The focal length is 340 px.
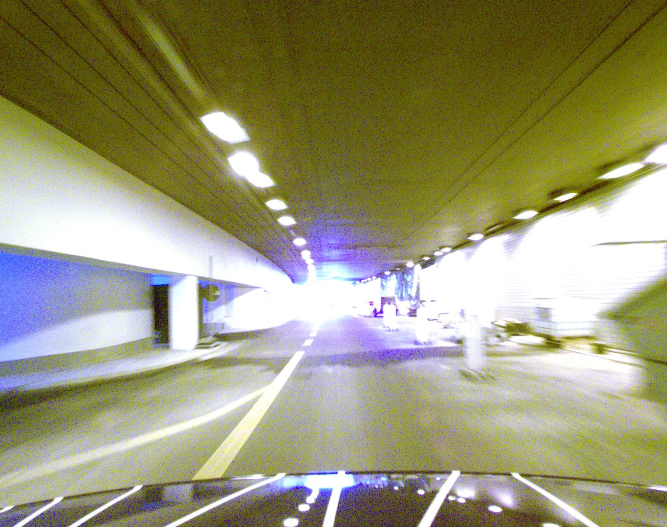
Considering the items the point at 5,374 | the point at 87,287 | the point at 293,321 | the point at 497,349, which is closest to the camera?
the point at 5,374

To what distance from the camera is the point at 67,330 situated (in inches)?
313

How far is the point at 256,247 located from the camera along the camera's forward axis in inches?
698

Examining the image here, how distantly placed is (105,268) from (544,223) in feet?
42.4

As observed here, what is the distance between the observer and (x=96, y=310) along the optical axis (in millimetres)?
8668

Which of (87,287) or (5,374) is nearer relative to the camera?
(5,374)

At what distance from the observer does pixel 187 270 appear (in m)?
10.3

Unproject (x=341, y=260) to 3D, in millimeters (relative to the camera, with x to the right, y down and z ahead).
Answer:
(581, -177, 24838)

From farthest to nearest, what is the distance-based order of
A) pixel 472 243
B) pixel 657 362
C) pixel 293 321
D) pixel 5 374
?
1. pixel 293 321
2. pixel 472 243
3. pixel 5 374
4. pixel 657 362

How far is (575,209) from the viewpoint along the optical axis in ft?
33.7

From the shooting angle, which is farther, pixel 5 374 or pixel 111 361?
pixel 111 361

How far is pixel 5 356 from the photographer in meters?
7.06

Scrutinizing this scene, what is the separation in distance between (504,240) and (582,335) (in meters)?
6.50

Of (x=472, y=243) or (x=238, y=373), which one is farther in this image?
(x=472, y=243)

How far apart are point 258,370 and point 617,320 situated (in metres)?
7.07

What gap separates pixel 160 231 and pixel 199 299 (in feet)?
10.0

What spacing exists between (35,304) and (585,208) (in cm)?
1424

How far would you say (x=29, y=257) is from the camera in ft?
17.0

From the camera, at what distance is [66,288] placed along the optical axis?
26.5ft

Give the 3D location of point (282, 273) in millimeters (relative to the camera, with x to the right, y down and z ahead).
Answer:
(-4663, 976, 31277)

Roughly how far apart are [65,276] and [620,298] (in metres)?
13.6

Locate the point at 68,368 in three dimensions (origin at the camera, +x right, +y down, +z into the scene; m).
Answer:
(-6.21, 2.48, 7.87)

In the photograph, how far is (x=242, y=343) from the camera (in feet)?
44.5
